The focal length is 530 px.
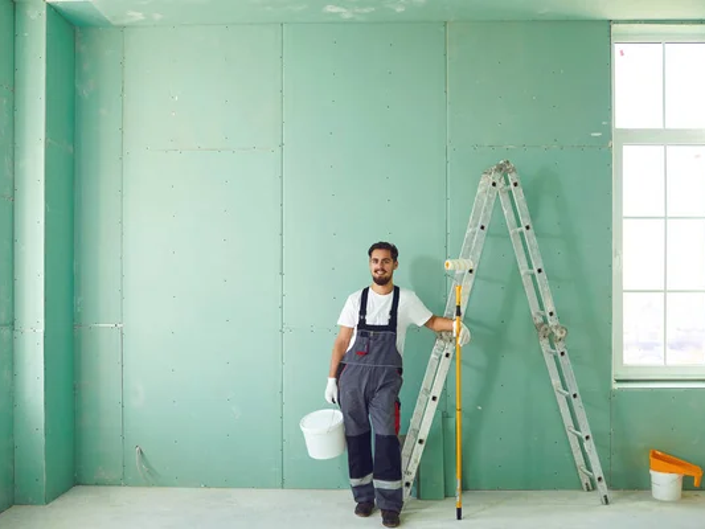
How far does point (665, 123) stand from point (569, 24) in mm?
936

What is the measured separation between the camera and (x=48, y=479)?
10.4 feet

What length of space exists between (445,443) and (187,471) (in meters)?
1.68

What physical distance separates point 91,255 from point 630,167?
3.65 meters

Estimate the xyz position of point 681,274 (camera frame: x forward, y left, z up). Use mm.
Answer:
(3584, -2204, -66)

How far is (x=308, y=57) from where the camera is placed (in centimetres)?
346

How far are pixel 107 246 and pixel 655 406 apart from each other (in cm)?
371

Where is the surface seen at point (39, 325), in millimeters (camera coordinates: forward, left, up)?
(3144, 1886, -370)

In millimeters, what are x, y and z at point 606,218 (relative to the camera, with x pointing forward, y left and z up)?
(3440, -1636, 294)

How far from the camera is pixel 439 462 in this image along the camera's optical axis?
3.23 meters

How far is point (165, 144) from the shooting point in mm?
3485

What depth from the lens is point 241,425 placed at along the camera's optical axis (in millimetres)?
3444

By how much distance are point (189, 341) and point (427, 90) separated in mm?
2268

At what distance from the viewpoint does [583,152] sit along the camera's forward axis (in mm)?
3437

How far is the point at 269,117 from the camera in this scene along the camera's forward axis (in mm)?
3457

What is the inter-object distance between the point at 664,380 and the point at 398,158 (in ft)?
7.54

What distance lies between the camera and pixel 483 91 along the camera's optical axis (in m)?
3.44

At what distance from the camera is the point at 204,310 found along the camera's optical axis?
3.47 metres
